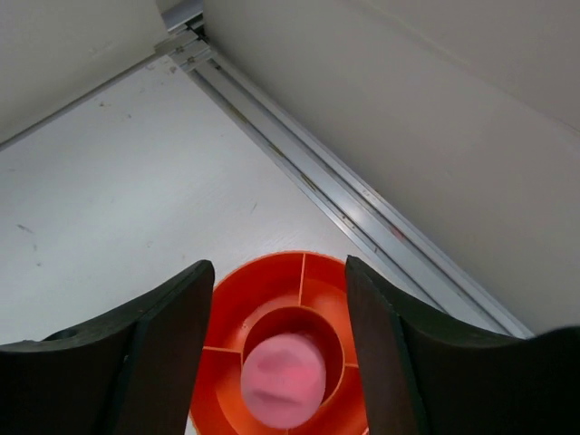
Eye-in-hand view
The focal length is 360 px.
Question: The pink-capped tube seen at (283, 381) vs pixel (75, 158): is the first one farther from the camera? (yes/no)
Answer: No.

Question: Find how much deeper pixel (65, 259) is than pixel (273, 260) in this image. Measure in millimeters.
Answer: My estimate is 108 mm.

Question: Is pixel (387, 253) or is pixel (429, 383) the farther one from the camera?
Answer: Farther: pixel (387, 253)

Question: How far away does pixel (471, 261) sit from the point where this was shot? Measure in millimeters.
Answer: Estimated at 365 mm.

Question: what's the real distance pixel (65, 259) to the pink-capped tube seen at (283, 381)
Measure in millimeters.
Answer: Approximately 308 mm.

